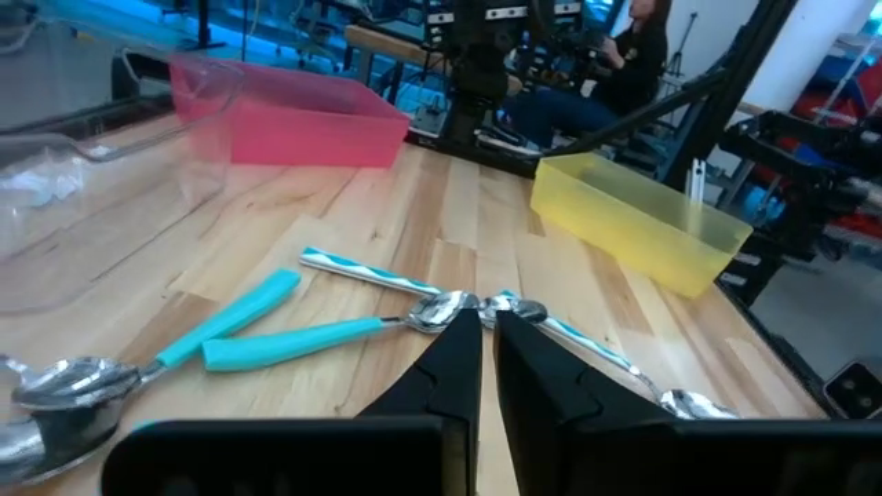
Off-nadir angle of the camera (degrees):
62
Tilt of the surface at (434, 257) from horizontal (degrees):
0
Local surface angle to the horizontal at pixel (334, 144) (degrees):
87
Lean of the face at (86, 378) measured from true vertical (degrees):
84
